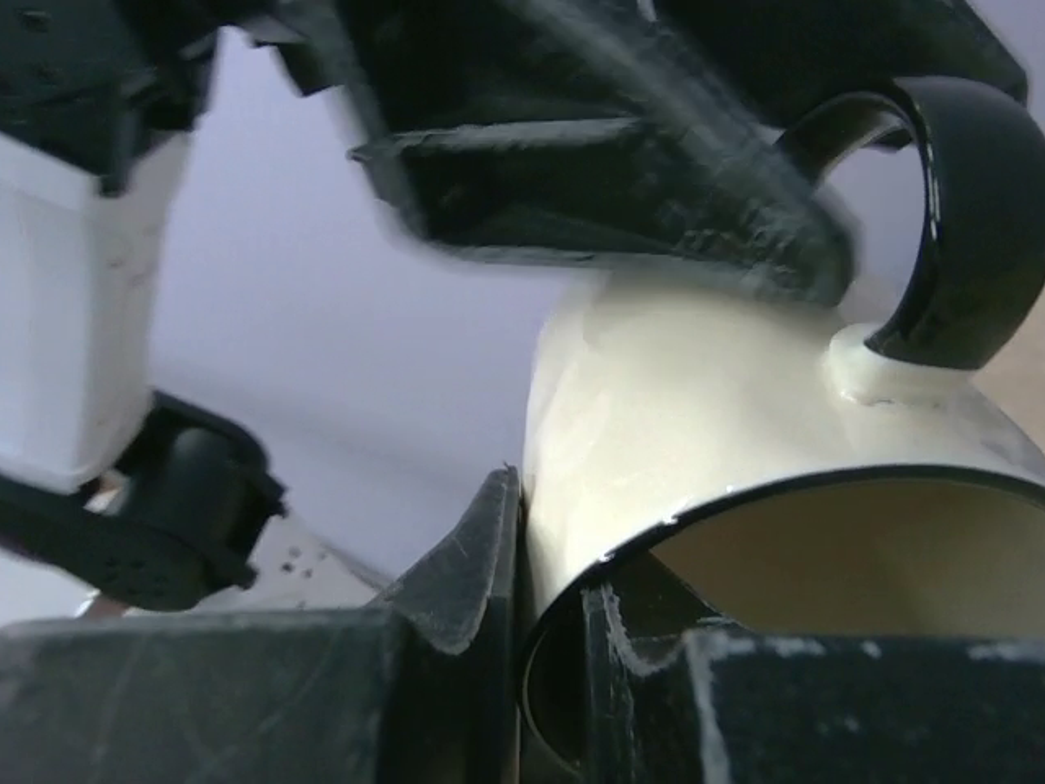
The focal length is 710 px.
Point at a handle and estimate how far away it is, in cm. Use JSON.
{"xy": [993, 195], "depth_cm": 7.2}
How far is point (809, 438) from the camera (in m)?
0.081
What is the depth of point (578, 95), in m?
0.099
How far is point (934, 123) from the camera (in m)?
0.074
